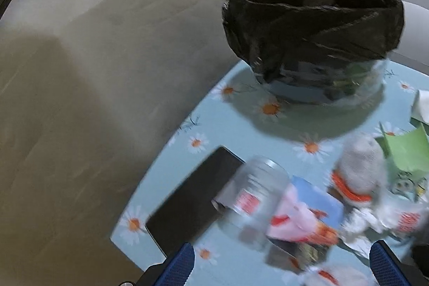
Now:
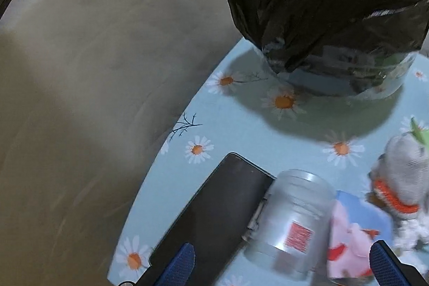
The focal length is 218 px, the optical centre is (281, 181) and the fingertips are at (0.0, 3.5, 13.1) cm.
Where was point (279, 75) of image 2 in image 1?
[263, 86]
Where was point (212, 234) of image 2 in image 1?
[196, 208]
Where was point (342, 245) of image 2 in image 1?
[287, 217]
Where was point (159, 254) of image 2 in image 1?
[155, 222]
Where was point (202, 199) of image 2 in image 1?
[192, 180]
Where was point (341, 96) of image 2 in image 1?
[318, 104]
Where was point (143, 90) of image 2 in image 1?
[158, 93]
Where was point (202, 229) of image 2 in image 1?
[189, 202]
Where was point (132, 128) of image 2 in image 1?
[147, 123]
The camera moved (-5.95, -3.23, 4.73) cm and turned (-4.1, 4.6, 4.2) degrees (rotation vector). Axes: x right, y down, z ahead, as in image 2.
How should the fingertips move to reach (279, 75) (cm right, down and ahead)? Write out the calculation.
Match in image 1: (263, 86)
Lens distortion: noticeable, but triangulation still works here
With the camera's turn undone = (263, 86) rotated by (4.1, -4.6, -4.2) degrees = (236, 68)
Shift in x = 236 - 279 = -43 px
Pixels from centre = 236 - 281 = -45 px
Depth = (focal length * move right - pixels from centre * move ahead) / shift = (218 * (-5.95) - (-45) * 4.73) / (-43) = (-1297.1 - (-212.85)) / (-43) = -1084.25 / (-43) = 25.2 cm
Right of the camera ≈ -0.2 cm
Down from the camera ≈ -13.4 cm
Offset = (right, down, depth) - fingertips = (-0.2, -13.4, 25.2) - (0.0, 3.5, 13.1) = (-0.2, -16.9, 12.1) cm
Between the fingers? no
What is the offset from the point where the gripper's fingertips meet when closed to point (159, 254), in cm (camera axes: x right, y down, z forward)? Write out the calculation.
Match in image 1: (155, 222)
Lens distortion: too large to triangulate
Depth ≈ 20.2 cm
Right of the camera ≈ -13.3 cm
Down from the camera ≈ 7.9 cm
Offset = (right, down, depth) - fingertips = (-13.3, 7.9, 20.2) - (0.0, 3.5, 13.1) = (-13.3, 4.4, 7.1) cm
Between the fingers? no
